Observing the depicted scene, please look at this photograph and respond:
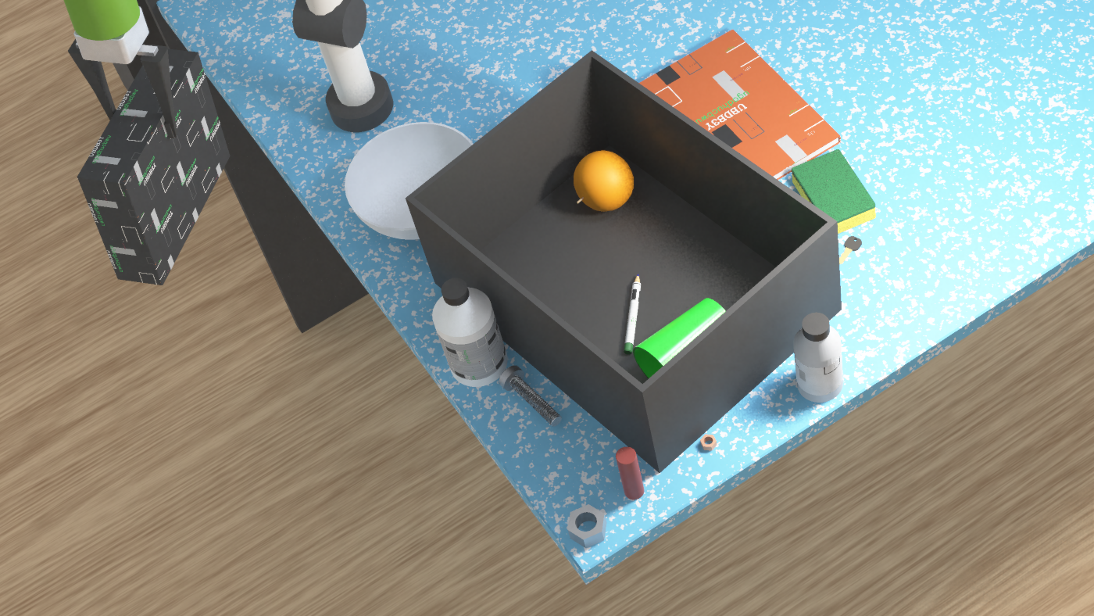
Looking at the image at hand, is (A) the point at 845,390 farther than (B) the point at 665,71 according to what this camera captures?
No

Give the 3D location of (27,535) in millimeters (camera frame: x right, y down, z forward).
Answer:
(-888, 389, 3207)

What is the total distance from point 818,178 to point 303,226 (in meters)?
1.162

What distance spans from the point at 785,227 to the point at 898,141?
266mm

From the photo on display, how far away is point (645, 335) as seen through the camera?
222.3 centimetres

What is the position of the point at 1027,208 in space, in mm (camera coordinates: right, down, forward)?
(575, -119, 2246)

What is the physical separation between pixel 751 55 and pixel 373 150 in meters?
0.505

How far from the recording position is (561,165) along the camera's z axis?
2.352 m

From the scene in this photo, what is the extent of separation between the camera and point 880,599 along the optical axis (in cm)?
289.3

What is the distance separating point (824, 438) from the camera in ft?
10.082

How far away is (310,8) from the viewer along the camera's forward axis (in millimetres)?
2336

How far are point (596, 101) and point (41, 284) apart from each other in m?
1.586

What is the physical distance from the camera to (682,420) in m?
2.081

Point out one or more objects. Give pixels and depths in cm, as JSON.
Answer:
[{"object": "bottle", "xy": [818, 359], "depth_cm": 206.6}, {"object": "cylinder", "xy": [630, 473], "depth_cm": 205.3}]

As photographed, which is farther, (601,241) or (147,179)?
(601,241)

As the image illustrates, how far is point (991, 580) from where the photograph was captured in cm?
288.3

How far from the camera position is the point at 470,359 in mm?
2175

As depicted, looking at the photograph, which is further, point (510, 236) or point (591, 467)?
point (510, 236)
